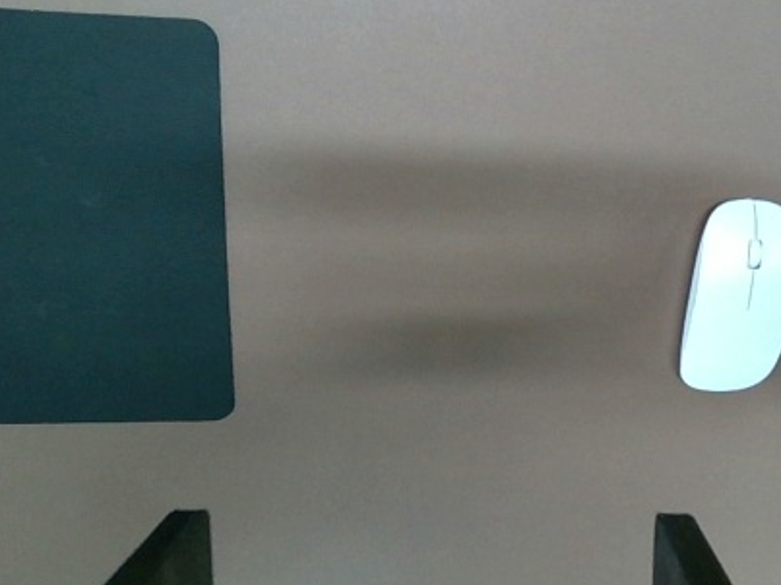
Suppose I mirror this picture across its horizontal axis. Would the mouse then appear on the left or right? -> Right.
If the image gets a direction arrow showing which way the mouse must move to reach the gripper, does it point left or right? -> Left.
